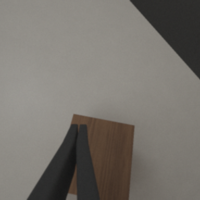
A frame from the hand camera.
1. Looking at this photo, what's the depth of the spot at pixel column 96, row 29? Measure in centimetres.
28.9 centimetres
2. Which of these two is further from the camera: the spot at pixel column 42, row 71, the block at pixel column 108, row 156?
the spot at pixel column 42, row 71
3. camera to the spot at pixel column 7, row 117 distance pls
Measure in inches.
8.0 inches
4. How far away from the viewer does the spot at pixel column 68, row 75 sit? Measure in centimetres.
23.8 centimetres
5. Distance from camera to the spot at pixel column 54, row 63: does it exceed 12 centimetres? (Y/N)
Y
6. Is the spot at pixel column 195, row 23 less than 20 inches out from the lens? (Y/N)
N
